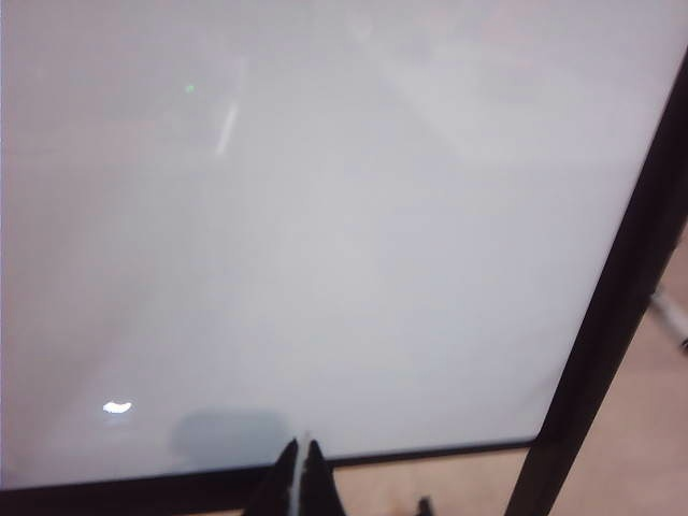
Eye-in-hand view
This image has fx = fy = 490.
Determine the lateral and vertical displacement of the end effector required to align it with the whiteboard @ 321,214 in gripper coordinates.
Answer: Left by 1.3 centimetres, then down by 5.3 centimetres
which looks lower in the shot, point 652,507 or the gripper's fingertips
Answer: Point 652,507
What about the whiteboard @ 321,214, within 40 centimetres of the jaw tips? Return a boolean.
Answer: True
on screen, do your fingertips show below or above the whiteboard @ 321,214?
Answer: Below
